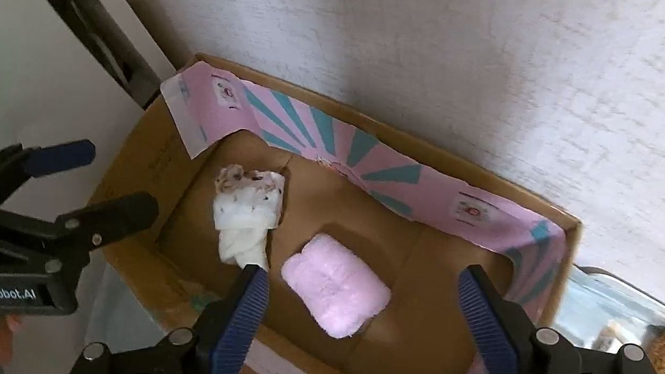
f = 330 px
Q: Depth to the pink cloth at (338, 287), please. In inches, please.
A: 9.1 in
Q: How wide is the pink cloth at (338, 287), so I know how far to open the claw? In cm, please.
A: 7.4 cm
